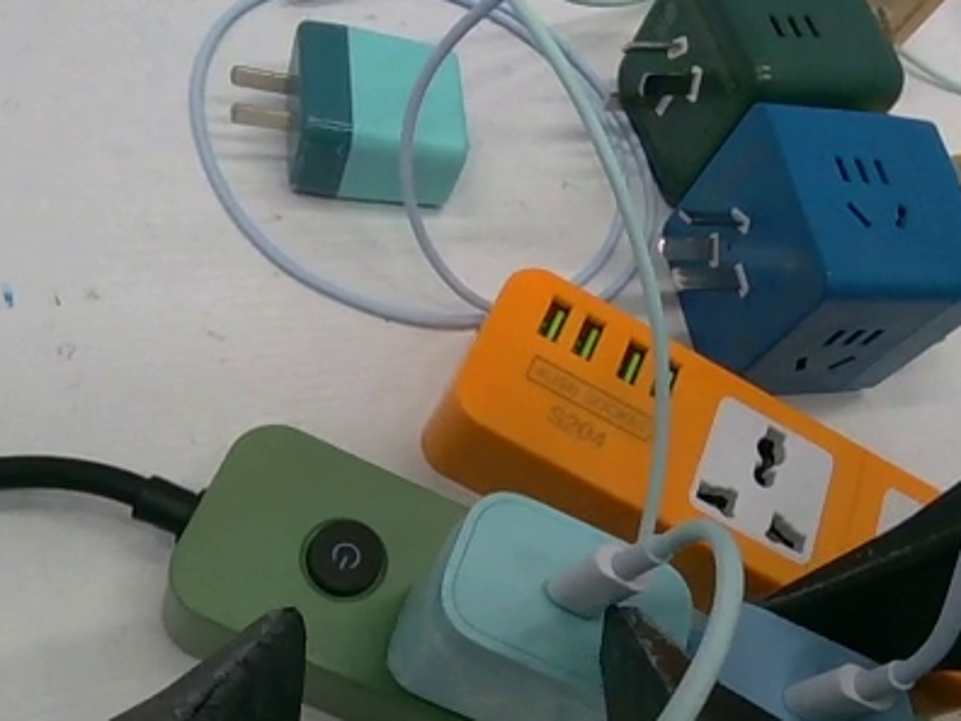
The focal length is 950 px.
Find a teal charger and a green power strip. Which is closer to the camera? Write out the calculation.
Teal charger: at (484, 644), depth ≈ 14.6 cm
Green power strip: at (285, 496), depth ≈ 19.1 cm
Compare the depths: 14.6 < 19.1
Closer: teal charger
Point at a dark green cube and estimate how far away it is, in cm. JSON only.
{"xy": [748, 25], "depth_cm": 25.6}
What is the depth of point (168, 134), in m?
0.25
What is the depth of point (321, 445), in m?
0.20
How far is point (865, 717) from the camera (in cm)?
15.3
